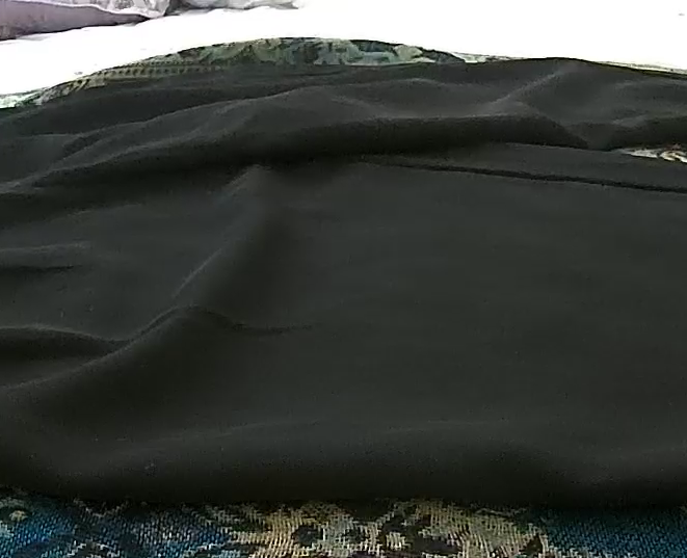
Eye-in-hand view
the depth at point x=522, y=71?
0.517 meters.
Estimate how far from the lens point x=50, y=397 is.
0.184 meters.
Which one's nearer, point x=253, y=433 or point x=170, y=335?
Point x=253, y=433.
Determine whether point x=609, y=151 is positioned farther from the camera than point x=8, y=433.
Yes.
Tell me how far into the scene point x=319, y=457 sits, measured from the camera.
0.167 meters.
